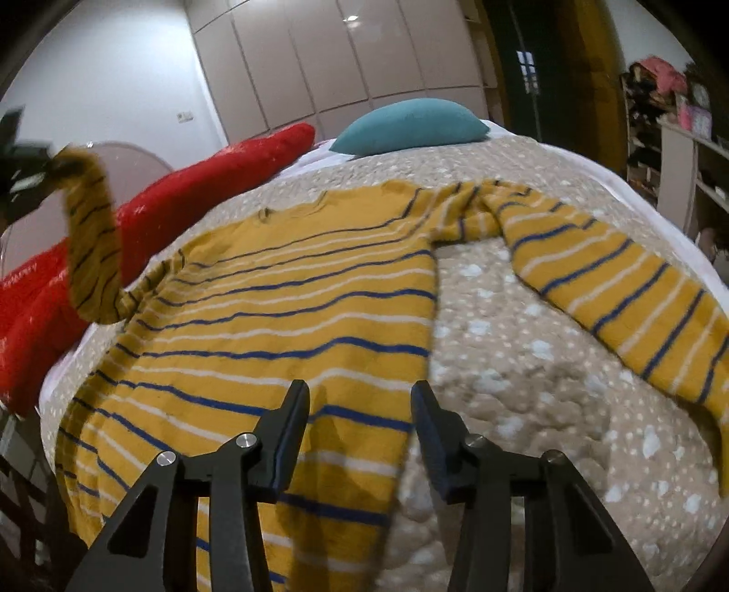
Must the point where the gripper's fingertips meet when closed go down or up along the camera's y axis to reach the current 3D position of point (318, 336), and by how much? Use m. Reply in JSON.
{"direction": "up", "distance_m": 0.022}

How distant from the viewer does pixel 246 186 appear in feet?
2.523

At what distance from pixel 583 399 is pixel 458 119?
0.726 meters

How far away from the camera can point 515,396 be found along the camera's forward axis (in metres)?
0.115

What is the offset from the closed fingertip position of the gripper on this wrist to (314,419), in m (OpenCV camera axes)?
(-0.021, 0.012, -0.010)

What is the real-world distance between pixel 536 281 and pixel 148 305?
1.324ft

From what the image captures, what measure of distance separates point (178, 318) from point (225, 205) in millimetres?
476

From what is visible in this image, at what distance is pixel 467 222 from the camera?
0.225m

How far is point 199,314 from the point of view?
0.796ft

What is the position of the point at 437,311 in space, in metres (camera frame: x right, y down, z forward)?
(0.049, -0.001, 0.173)

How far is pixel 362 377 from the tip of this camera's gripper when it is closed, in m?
0.006

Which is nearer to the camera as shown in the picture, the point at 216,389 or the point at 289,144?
the point at 216,389

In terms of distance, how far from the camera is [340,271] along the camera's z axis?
0.714 ft

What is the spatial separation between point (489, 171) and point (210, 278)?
426mm

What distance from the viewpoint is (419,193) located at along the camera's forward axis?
0.924ft

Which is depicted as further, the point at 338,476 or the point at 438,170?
the point at 438,170

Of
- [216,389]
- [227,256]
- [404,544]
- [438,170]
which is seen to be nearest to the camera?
[404,544]

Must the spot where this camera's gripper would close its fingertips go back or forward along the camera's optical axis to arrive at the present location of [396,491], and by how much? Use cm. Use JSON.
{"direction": "back", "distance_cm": 2.9}

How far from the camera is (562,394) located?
105 millimetres

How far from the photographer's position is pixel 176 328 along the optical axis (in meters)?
0.241

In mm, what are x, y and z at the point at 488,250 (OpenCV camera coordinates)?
(107, -52, 211)

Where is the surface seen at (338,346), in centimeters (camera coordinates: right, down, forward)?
(-1.2, 1.8, 15.2)

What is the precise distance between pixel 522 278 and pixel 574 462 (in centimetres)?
12.5

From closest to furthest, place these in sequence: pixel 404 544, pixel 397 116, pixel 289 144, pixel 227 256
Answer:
pixel 404 544 → pixel 227 256 → pixel 397 116 → pixel 289 144

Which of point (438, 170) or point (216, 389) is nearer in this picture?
point (216, 389)

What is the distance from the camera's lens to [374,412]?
11.9cm

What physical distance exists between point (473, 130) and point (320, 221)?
540mm
